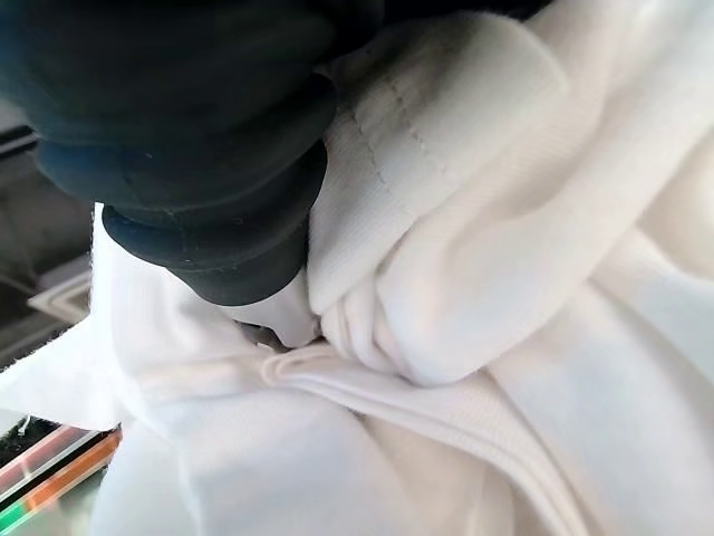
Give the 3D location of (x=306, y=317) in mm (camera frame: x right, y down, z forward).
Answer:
(-8, 8, 86)

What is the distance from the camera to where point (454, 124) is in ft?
0.227

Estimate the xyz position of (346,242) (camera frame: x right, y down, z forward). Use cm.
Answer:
(0.1, -0.8, 6.7)

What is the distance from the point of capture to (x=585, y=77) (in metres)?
0.073

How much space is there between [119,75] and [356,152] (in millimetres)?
38

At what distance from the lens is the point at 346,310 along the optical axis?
0.077 metres

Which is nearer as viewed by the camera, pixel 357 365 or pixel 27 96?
pixel 27 96

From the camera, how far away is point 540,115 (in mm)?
70

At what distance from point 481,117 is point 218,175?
0.052 meters

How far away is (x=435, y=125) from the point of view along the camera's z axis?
0.069m

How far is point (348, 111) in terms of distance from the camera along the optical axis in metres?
0.069

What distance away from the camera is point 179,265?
66mm

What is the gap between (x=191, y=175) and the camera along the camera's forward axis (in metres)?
0.062

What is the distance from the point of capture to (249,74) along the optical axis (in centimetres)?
5.3

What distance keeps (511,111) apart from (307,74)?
0.040 meters

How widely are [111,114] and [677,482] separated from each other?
130 millimetres

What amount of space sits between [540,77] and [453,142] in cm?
2.1

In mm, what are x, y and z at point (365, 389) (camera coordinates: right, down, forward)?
(6, 24, 80)

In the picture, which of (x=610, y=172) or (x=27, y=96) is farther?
(x=610, y=172)

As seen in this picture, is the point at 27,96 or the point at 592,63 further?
the point at 592,63
